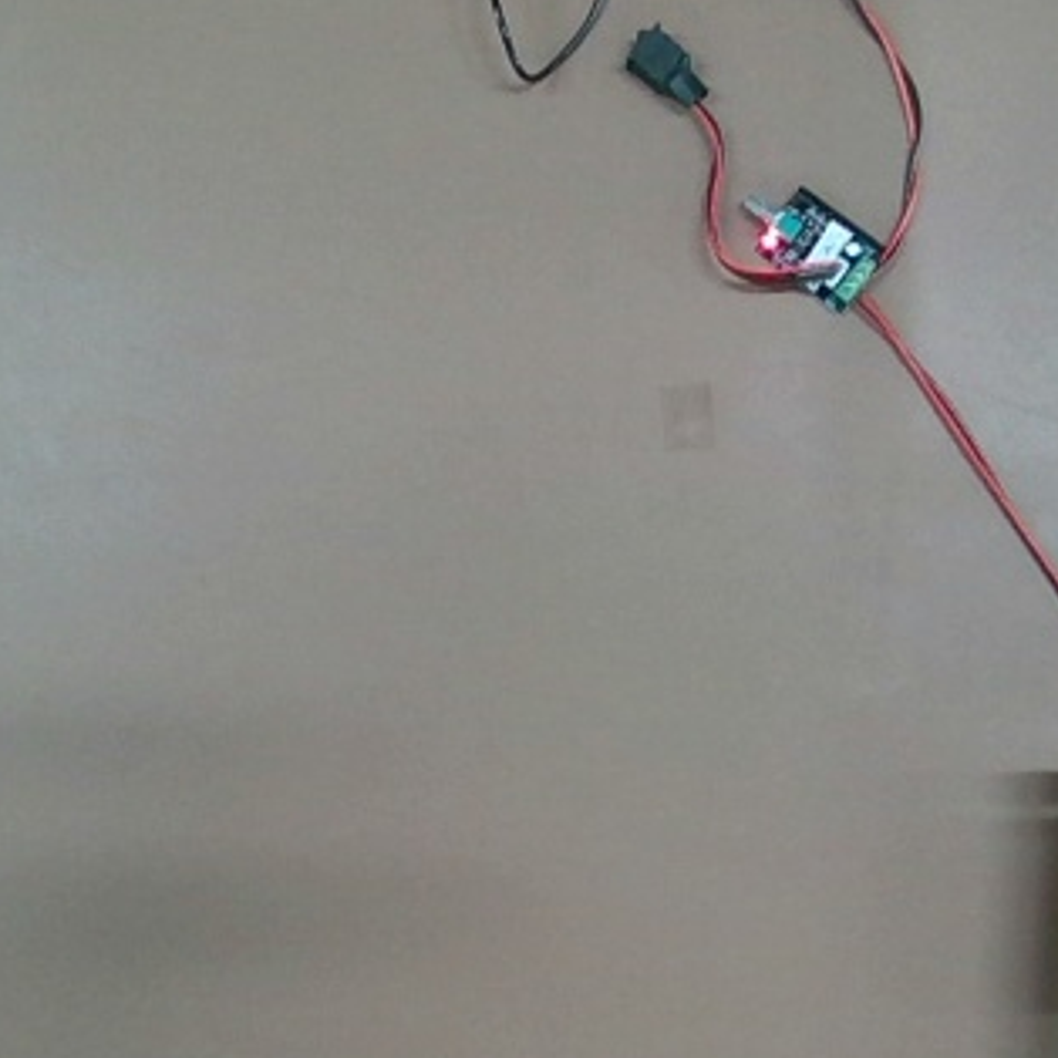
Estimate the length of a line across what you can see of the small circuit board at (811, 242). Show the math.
Physical span ≈ 6.2 cm
Endpoints: (753, 199), (864, 282)
Span in the image = √((864 - 753)² + (282 - 199)²) = 139 px
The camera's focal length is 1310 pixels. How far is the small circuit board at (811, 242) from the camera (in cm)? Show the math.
Distance from the camera = focal length × physical span / span in the image = 1310 × 6.2 / 139 = 58.4 cm
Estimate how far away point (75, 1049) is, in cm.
62.5
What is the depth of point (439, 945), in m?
0.620
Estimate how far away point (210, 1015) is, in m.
0.623
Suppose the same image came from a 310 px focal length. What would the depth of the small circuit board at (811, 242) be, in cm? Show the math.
Distance from the camera = focal length × physical span / span in the image = 310 × 6.2 / 139 = 13.8 cm
